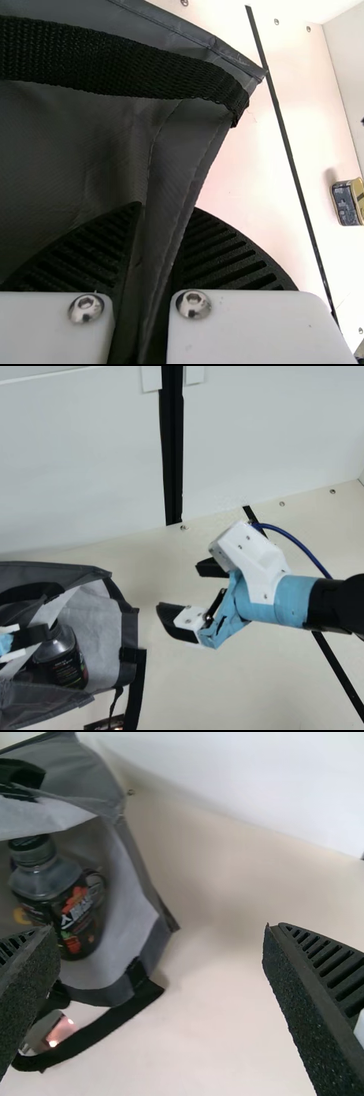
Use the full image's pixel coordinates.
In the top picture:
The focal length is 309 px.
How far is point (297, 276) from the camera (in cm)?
52.5
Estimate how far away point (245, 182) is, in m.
0.48
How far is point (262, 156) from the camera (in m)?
0.51
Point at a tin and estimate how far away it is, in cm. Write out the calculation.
Position in the image: (345, 204)
Edges: (344, 180), (358, 225)
Apparent size = sqrt((358 - 344)^2 + (225 - 180)^2) = 47 px
Real size ≈ 9.6 cm
Distance = focal length * real size / apparent size = 309 * 9.6 / 47 = 63.1 cm
